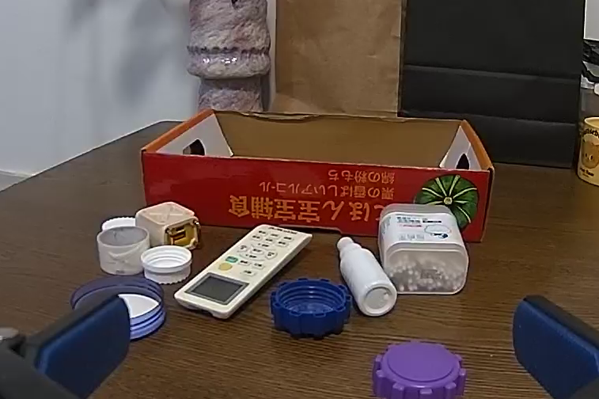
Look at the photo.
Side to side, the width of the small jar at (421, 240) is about 2.6 in.
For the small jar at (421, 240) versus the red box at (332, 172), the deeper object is the red box.
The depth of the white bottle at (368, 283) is 16.1 in.
